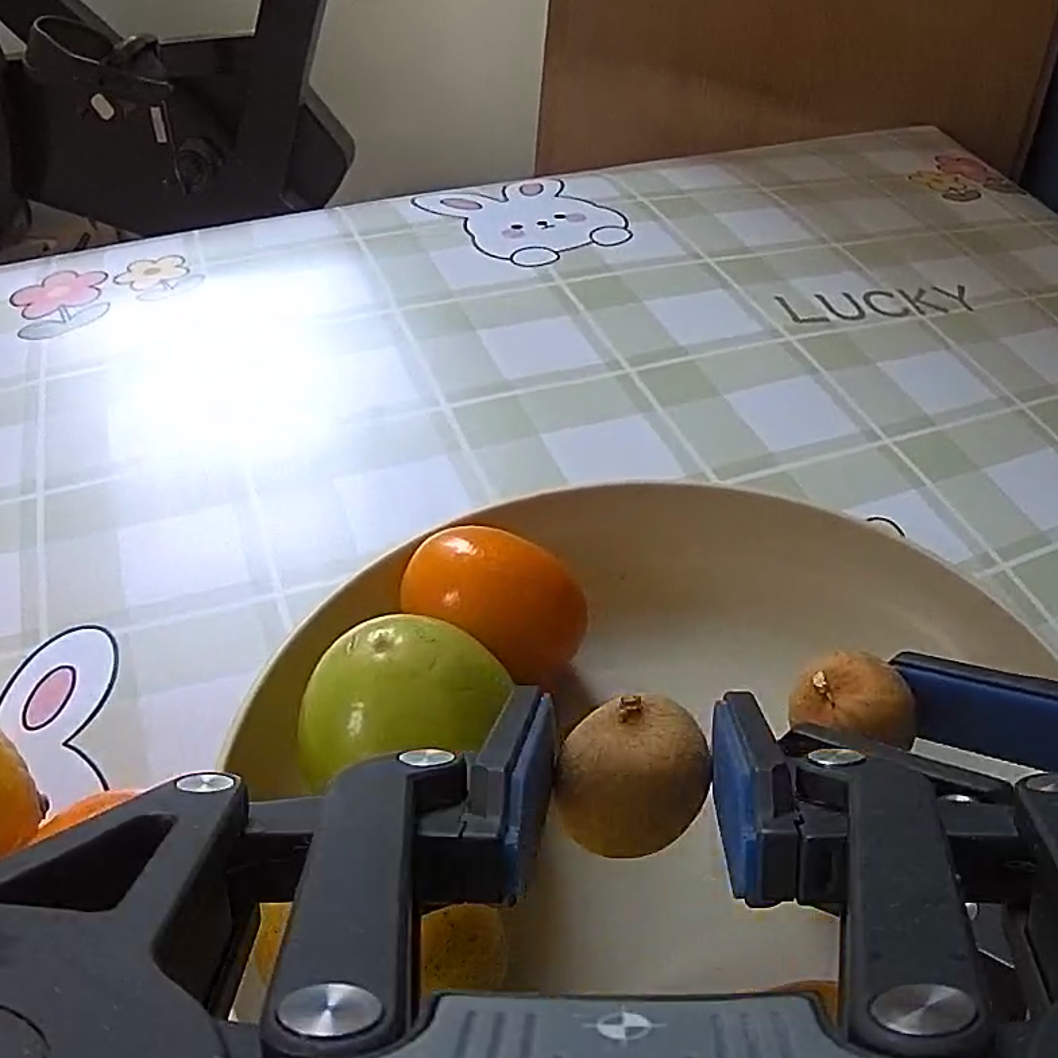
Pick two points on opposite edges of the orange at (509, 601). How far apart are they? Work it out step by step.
Actual size ≈ 4.2 cm
Endpoints: (417, 545), (580, 645)
Size in the image = sqrt((580 - 417)^2 + (645 - 545)^2) = 191 px
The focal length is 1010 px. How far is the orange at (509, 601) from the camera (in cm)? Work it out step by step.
Depth = focal length * actual size / size in the image = 1010 * 4.2 / 191 = 22.2 cm
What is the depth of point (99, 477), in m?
0.274
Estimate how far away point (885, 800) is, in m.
0.092
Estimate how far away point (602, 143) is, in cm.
61.7
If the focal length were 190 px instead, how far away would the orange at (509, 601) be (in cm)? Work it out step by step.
Depth = focal length * actual size / size in the image = 190 * 4.2 / 191 = 4.2 cm
